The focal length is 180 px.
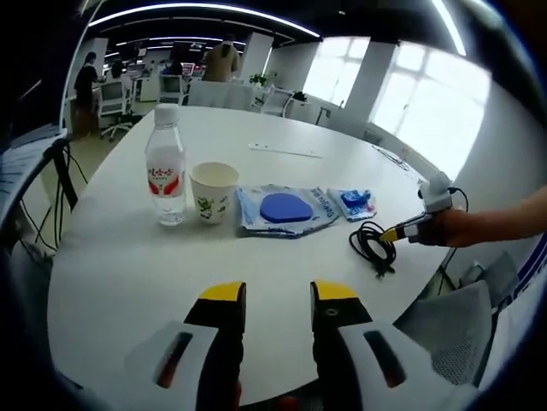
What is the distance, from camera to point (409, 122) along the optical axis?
1.925 metres

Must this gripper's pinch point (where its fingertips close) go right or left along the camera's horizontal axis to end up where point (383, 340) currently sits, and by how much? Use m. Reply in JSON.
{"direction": "right", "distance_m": 0.042}

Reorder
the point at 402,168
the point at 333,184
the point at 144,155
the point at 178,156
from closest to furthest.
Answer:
the point at 178,156 → the point at 144,155 → the point at 333,184 → the point at 402,168

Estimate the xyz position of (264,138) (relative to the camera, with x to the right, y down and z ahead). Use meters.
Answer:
(-0.055, -0.252, 0.662)

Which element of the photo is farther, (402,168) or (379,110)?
(379,110)

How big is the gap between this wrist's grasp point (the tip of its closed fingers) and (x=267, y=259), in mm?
135

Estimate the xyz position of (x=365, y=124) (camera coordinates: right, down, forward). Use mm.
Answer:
(1478, -1353, 2616)

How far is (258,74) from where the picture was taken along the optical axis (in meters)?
2.985

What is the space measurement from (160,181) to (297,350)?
0.261 m

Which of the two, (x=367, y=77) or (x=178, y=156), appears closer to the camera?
(x=178, y=156)

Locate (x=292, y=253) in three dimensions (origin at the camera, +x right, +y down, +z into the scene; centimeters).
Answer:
(2.2, 7.7, 27.7)

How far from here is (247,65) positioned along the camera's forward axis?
173.85 inches

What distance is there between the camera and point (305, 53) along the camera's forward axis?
3754mm

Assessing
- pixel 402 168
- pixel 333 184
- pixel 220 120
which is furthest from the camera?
pixel 402 168

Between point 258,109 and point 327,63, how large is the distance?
2523 millimetres

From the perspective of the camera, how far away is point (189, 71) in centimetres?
226.2

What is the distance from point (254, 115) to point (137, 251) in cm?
96.8

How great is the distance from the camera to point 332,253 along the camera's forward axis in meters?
0.298

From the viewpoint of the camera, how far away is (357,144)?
1.219 m

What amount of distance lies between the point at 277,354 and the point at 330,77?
14.623 feet

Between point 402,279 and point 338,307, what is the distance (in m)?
0.329

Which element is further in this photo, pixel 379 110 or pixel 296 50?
pixel 296 50

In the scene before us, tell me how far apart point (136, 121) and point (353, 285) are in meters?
3.722

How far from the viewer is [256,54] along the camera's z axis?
426.6 centimetres

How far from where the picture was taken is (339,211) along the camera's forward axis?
1.298ft

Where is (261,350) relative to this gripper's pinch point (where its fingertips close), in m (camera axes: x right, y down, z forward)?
(-0.016, 0.111, 0.026)

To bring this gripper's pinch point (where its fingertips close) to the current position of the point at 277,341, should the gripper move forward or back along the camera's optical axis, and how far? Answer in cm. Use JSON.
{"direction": "forward", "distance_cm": 3.9}
